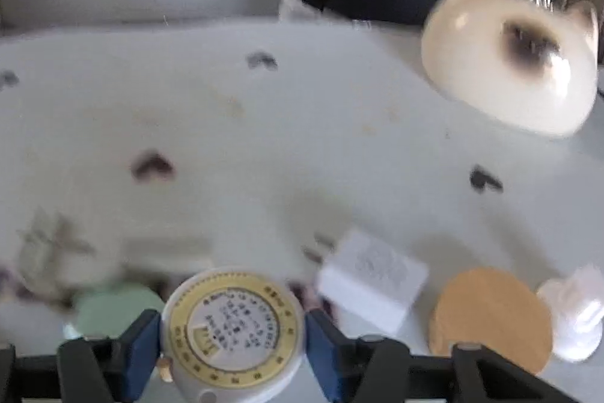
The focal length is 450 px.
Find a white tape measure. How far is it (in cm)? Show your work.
Location: (231, 332)
Opposite edges: (169, 374), (297, 299)
Size in the image = sqrt((297 - 169)**2 + (374 - 299)**2) = 148 px
True size ~ 4.3 cm
Depth = focal length * true size / size in the image = 450 * 4.3 / 148 = 13.1 cm
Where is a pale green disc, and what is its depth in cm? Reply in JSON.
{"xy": [113, 311], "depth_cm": 20.2}
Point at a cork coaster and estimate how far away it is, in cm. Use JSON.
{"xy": [492, 320], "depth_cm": 18.5}
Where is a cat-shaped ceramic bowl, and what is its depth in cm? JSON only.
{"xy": [510, 62], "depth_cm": 29.8}
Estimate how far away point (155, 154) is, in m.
0.30
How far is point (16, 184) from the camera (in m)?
0.28
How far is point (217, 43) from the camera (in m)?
0.42
